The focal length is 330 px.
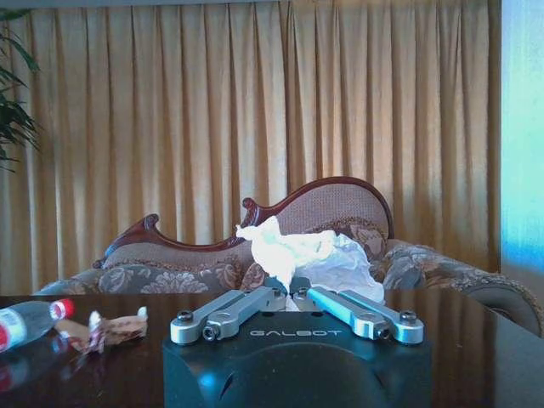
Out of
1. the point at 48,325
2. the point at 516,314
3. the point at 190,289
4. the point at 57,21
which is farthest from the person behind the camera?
the point at 57,21

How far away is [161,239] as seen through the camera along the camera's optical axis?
6.255 feet

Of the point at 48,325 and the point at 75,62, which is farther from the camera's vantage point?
the point at 75,62

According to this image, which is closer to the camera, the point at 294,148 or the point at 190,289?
the point at 190,289

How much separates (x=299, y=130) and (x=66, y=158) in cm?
171.3

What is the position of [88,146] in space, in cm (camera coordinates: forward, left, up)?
(240.9, 130.9, 43.3)

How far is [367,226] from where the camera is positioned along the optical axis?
1633 mm

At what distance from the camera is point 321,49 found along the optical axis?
239.7cm

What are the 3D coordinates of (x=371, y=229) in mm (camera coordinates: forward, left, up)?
(1628, -502, -117)

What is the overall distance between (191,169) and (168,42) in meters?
0.926

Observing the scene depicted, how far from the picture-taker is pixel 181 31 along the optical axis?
2365mm

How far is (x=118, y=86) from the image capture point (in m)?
2.386

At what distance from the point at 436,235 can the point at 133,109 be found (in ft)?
7.819

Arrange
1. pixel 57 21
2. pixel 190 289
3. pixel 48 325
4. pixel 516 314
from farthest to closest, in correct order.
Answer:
1. pixel 57 21
2. pixel 190 289
3. pixel 516 314
4. pixel 48 325

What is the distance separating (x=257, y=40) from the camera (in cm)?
236.7

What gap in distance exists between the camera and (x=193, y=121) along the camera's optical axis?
2.391 metres

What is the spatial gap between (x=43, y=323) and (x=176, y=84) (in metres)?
2.171

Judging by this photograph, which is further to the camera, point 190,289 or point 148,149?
point 148,149

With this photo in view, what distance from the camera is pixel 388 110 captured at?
240.7 cm

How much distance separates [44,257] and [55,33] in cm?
162.3

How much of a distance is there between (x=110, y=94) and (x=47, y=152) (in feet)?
2.064

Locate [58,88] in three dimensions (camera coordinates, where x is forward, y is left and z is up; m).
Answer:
(2.386, 1.521, 0.848)

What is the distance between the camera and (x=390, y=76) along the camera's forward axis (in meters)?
2.399
